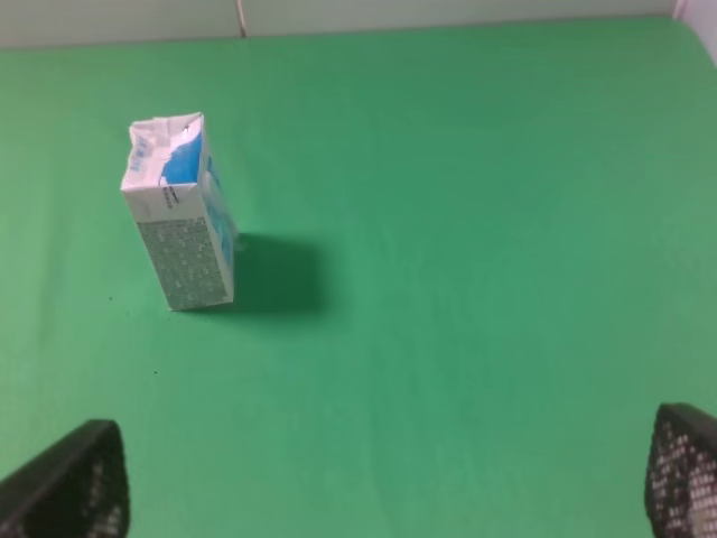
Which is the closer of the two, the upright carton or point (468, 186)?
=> The upright carton
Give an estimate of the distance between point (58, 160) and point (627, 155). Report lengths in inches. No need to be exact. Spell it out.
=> Eighteen inches
